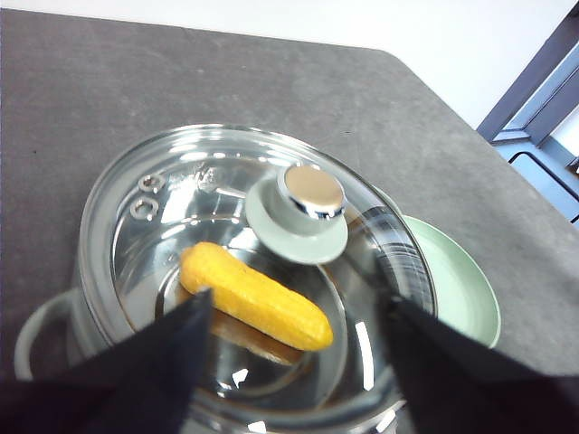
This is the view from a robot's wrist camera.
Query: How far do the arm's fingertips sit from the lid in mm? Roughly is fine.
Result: roughly 144 millimetres
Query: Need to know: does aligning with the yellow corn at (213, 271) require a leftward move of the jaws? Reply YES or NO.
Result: YES
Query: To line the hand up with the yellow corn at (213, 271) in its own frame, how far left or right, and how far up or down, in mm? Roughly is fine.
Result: 62 millimetres left, 76 millimetres down.
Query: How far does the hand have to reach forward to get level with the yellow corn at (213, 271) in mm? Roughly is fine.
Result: 163 millimetres forward.
